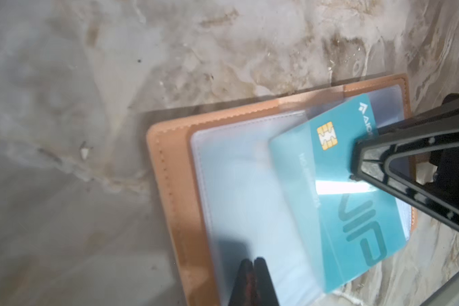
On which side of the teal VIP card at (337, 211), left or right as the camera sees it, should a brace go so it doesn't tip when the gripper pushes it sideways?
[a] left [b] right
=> b
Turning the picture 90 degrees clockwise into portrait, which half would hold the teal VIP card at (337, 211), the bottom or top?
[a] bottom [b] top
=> a
